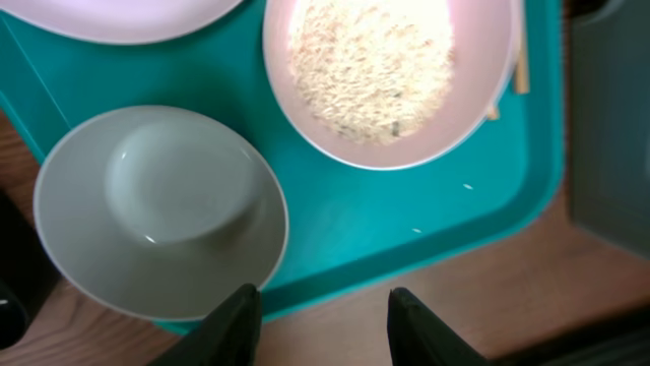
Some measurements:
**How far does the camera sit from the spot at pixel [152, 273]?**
202mm

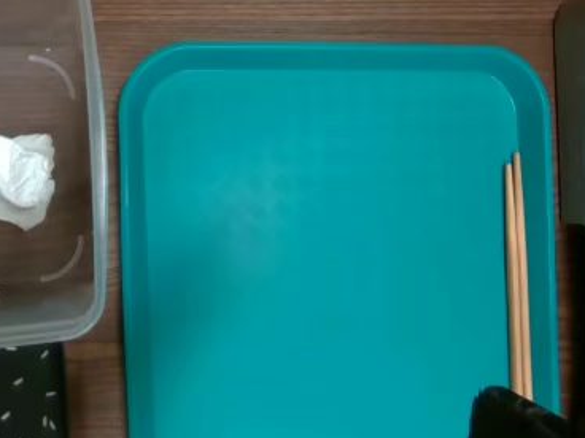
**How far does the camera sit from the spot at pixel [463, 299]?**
391mm

